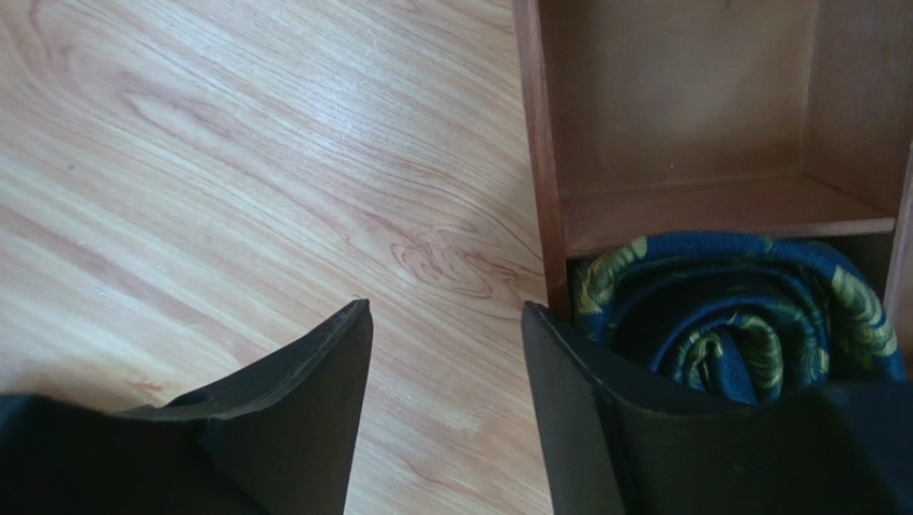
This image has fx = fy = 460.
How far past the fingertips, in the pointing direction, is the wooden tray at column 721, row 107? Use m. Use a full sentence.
The approach-axis offset between the TCP and the wooden tray at column 721, row 107 is 0.05 metres.

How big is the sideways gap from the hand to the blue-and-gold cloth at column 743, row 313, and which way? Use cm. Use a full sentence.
Lining my fingers up with the blue-and-gold cloth at column 743, row 313 takes a sideways move of 8 centimetres to the right.

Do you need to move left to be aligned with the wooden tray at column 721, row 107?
Nope

